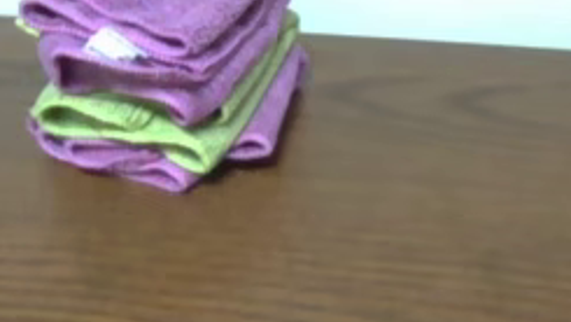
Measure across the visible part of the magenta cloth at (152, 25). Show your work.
Physical span ≈ 12.5 cm
Edge pixels: (22, 2), (265, 45)
Span in pixels = √((265 - 22)² + (45 - 2)²) = 247 px
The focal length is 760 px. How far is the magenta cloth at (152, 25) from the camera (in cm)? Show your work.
Depth = focal length · physical span / span in pixels = 760 · 12.5 / 247 = 38.5 cm
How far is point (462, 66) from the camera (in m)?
0.566
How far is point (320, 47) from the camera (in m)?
0.575
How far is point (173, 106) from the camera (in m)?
0.375
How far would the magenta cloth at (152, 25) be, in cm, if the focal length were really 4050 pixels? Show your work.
Depth = focal length · physical span / span in pixels = 4050 · 12.5 / 247 = 205.0 cm
